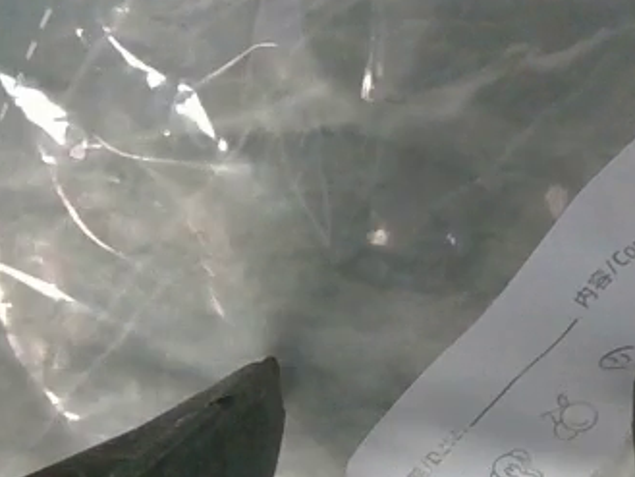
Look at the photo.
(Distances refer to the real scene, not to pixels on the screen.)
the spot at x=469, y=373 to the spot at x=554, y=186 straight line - 3.9 centimeters
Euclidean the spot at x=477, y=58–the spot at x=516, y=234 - 3.1 centimeters
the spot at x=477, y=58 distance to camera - 13.3 centimeters
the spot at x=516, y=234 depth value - 14.2 centimeters
